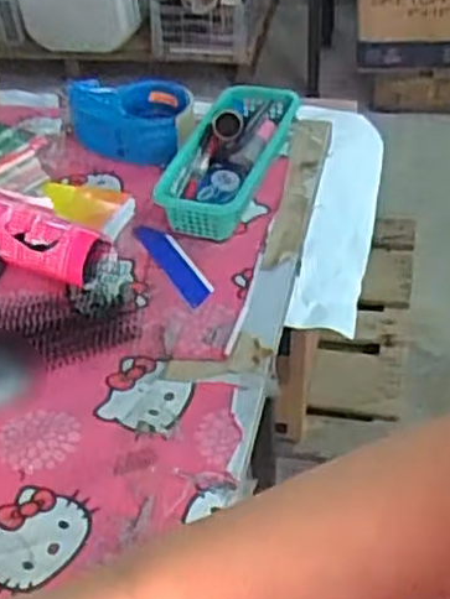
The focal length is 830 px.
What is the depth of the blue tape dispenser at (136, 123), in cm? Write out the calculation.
Edge pixels: (69, 115), (192, 115)
Real size ≈ 13.9 cm
Size in pixels = 192 − 69 = 123 px
Depth = focal length × real size ÷ size in pixels = 830 × 13.9 ÷ 123 = 93.8 cm
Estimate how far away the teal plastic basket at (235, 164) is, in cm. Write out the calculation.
Edge pixels: (265, 87), (180, 234)
Real size ≈ 18.0 cm
Size in pixels = √((265 − 180)² + (234 − 87)²) = 170 px
Depth = focal length × real size ÷ size in pixels = 830 × 18.0 ÷ 170 = 87.9 cm
